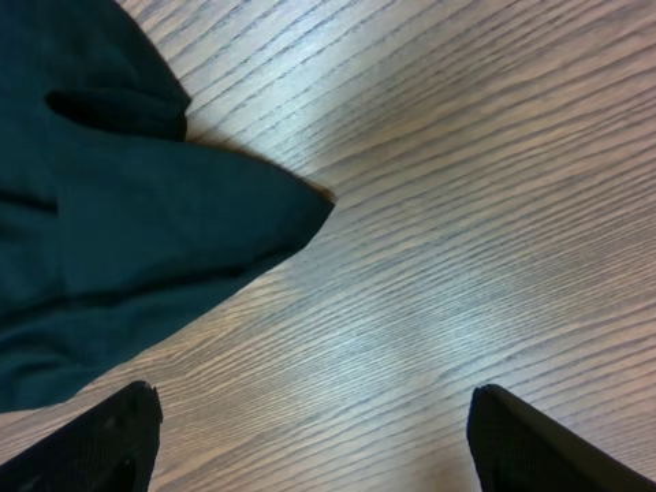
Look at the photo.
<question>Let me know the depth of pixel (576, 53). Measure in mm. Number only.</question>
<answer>228</answer>
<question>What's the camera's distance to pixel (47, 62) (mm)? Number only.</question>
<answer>241</answer>
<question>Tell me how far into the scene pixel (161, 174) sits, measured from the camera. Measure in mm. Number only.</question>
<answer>260</answer>
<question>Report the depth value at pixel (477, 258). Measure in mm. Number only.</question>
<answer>274</answer>
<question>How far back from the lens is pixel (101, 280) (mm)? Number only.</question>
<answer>292</answer>
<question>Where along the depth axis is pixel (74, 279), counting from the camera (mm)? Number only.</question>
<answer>293</answer>
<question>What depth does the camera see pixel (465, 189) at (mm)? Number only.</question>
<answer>257</answer>
